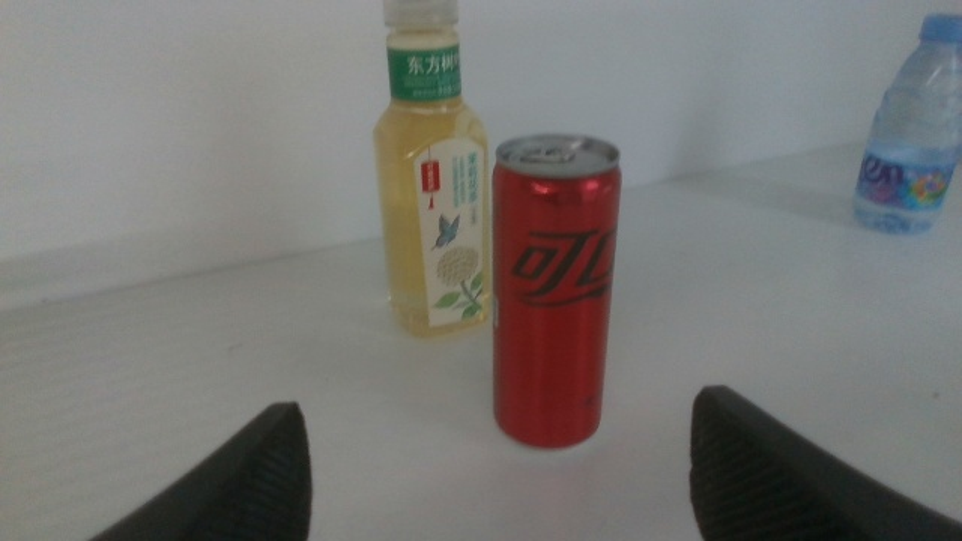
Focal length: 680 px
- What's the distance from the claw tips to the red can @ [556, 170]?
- My estimate: 17.1cm.
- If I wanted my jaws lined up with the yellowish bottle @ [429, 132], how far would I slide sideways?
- Just about 3.2cm left.
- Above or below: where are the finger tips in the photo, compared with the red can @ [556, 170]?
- In the photo, the finger tips are below the red can @ [556, 170].
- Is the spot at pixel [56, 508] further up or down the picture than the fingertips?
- In the picture, the spot at pixel [56, 508] appears further down.
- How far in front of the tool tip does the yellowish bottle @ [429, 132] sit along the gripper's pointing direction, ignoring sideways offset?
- 27.4cm ahead.
